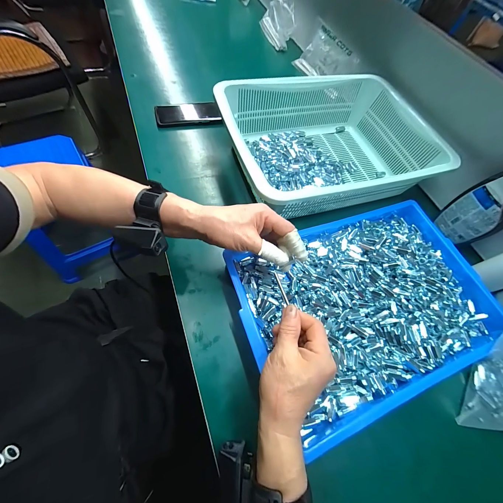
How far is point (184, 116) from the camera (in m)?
0.577
